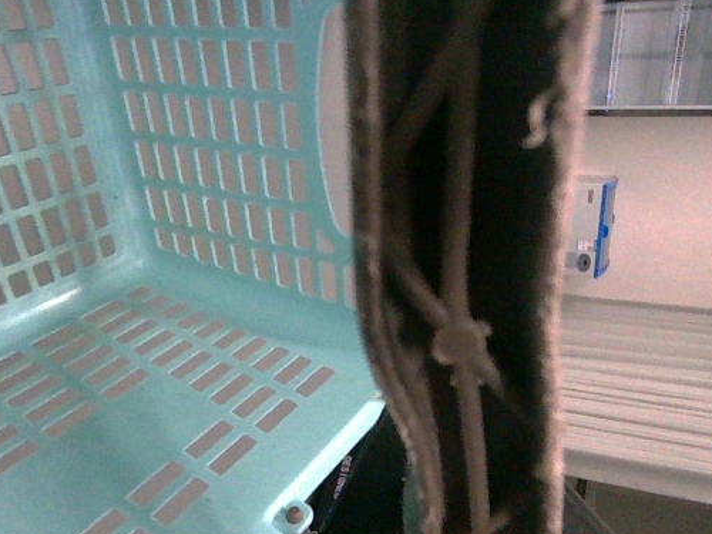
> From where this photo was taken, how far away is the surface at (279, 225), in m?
0.309 m.
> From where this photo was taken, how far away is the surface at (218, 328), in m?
0.324 m.
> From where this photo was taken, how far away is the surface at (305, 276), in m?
0.314 m.
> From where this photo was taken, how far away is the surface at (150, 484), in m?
0.238 m.
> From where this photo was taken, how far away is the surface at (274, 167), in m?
0.296 m.
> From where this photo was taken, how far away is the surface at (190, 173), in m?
0.325 m.
